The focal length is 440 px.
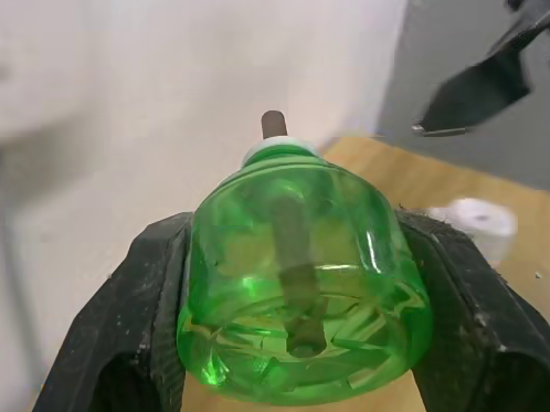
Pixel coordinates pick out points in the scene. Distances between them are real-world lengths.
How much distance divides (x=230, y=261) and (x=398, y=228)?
0.104 ft

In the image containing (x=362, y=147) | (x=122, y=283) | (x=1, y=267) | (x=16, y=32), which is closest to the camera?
(x=122, y=283)

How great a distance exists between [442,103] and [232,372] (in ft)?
0.507

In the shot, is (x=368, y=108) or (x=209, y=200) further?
(x=368, y=108)

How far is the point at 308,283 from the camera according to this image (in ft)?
0.219

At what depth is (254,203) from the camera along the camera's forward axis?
7.5 cm

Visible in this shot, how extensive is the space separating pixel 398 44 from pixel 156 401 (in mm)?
783

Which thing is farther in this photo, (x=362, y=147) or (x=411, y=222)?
(x=362, y=147)

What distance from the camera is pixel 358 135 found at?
625 mm

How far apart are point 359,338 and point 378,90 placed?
0.752 metres

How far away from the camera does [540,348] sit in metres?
0.059

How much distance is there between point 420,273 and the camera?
0.077 m

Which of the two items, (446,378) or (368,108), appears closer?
(446,378)

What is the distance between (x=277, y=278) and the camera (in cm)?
6.7

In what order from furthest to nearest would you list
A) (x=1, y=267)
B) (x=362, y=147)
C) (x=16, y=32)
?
(x=362, y=147) > (x=1, y=267) > (x=16, y=32)

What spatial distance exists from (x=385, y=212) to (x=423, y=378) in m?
0.029

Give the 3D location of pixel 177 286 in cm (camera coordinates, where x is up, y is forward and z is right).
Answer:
(-1.3, 7.3, -1.6)

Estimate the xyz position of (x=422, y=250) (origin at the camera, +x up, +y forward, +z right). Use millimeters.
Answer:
(-7, 76, 25)

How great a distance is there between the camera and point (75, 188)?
239mm

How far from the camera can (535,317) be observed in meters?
0.064

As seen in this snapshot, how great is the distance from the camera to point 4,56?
15.5 centimetres

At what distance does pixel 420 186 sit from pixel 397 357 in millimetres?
469

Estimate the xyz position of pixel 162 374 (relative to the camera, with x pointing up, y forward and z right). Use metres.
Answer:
(-0.025, 0.063, -0.016)
